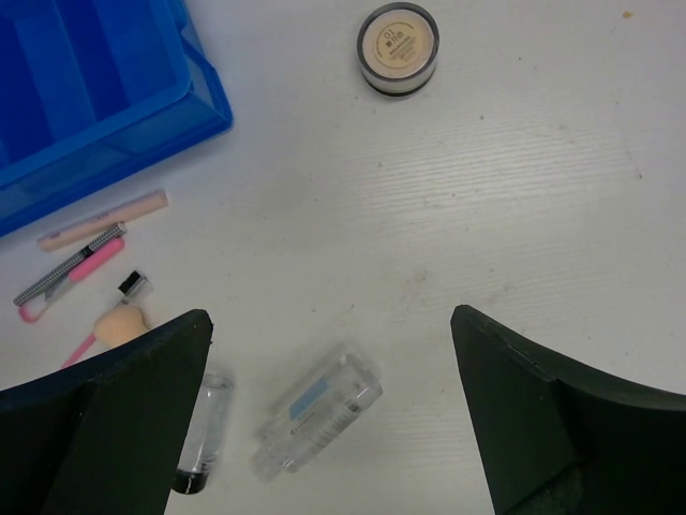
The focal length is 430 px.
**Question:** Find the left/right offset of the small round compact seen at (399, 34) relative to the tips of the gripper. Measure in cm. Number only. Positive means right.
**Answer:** +4.7

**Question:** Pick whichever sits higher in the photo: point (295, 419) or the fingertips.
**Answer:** the fingertips

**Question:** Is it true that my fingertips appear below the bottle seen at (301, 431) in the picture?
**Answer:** no

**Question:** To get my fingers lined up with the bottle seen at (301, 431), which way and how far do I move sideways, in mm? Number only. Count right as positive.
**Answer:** -27

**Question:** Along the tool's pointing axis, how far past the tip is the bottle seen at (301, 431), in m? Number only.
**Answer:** 0.023

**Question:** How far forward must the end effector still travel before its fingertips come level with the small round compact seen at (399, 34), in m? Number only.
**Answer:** 0.251

